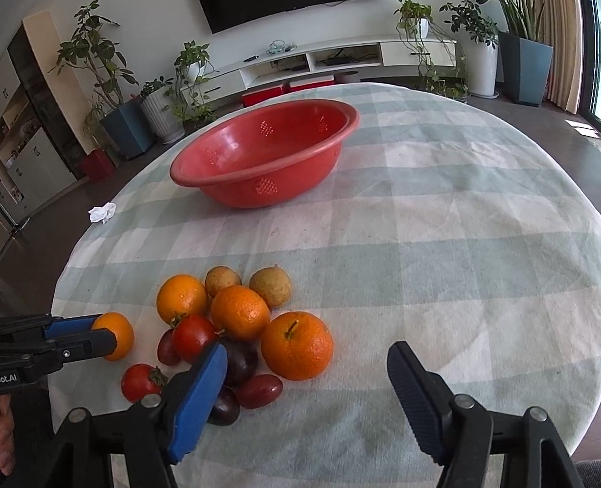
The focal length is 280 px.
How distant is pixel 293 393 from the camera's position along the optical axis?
140mm

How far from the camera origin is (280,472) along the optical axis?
0.348ft

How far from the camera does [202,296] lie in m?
0.183

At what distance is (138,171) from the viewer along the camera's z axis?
1993mm

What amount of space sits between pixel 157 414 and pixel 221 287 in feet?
0.408

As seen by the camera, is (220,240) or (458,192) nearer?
(458,192)

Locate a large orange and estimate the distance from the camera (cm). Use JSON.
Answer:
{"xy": [297, 345], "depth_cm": 13.2}

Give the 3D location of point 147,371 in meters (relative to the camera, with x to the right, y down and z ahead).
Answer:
(-0.100, 0.079, 0.146)

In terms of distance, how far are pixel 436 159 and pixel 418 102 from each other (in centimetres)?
19.7

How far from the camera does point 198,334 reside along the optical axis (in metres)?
0.155

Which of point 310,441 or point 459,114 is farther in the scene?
point 459,114

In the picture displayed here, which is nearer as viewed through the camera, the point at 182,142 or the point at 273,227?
the point at 273,227

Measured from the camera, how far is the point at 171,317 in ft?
0.563

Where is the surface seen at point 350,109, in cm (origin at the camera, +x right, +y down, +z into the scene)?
(4.9, -13.8, 25.7)

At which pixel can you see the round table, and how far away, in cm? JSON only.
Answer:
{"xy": [463, 230], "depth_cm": 18.7}

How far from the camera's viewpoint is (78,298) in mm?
262

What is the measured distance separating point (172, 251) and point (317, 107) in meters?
0.229

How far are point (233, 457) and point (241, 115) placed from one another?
0.360 metres

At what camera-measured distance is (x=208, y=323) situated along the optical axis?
16.3cm
